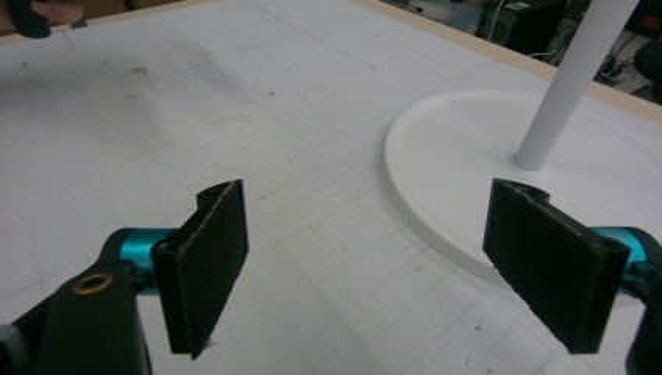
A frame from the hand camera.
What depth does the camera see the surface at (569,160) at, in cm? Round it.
24 centimetres.
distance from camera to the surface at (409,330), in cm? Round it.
17 centimetres.
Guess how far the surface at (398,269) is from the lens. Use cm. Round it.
19 centimetres.
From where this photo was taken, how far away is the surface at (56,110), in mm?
316 millimetres.
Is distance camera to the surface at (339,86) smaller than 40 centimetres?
Yes.
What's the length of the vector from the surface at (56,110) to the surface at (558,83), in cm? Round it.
41 centimetres.
